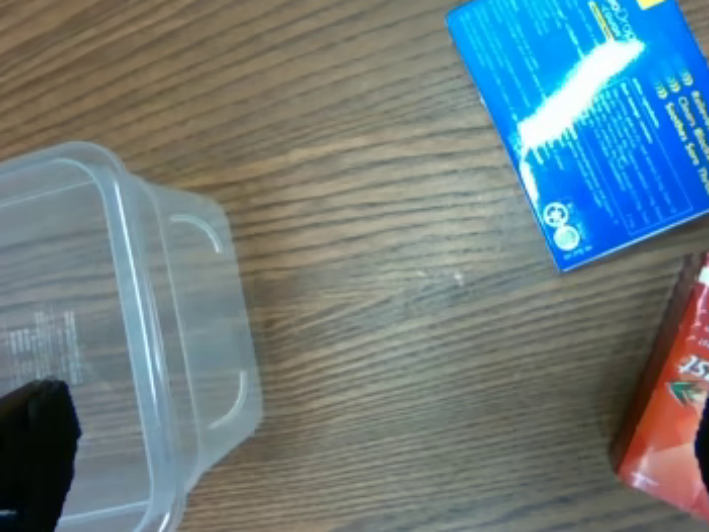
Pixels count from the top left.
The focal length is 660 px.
Input: Direction check: does moving the container at pixel (x=35, y=270) to the blue packet mean going left or right in the image?
Output: right
Input: vertically in the picture, does the container at pixel (x=35, y=270) go down or up to reach the blue packet?
Output: up
Input: Assess: does a 0.2 metres forward motion of the gripper take the fingertips past the blue packet? Yes or no?
Output: yes
